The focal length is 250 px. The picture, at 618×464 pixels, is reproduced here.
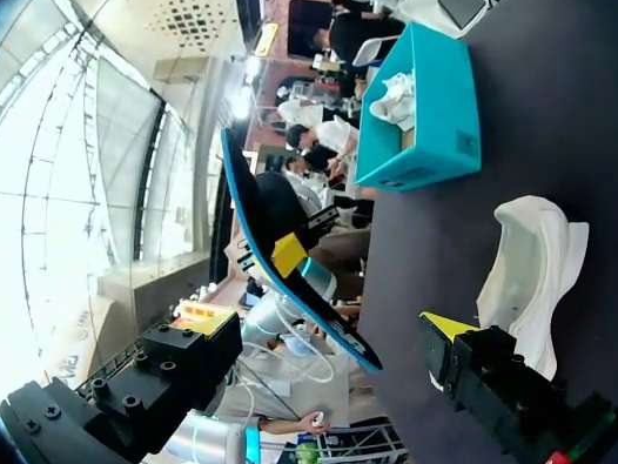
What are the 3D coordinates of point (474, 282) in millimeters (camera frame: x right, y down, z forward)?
(275, 87, 343)

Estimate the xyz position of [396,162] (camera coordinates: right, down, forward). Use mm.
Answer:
(156, -125, 413)

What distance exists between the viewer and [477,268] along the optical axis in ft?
1.11

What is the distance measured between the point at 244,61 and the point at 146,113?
2711 mm

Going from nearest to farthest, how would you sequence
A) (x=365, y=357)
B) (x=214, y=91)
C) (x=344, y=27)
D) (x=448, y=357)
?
(x=448, y=357), (x=365, y=357), (x=344, y=27), (x=214, y=91)

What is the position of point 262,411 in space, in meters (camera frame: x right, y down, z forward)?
(-0.220, 0.783, 0.861)

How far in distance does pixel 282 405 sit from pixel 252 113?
20.685 feet

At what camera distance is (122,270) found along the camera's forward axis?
13.855 ft

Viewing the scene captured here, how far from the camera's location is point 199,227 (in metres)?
6.34

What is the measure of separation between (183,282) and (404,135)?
6.37 meters

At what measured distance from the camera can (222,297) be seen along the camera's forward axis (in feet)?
19.66

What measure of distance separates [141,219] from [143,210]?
19.5cm

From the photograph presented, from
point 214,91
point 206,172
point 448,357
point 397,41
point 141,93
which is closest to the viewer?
point 448,357

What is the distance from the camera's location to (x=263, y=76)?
17.182 ft

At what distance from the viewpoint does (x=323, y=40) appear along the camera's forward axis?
1604 millimetres

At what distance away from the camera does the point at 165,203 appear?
5299mm

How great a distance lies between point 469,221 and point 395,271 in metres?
0.33

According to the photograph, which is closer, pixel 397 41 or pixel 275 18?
pixel 397 41

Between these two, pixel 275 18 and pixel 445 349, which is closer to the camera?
pixel 445 349

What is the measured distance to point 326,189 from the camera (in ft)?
9.04

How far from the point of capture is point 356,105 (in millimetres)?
3894

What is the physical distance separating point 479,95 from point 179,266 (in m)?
6.47

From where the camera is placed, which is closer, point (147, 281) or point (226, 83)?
point (147, 281)
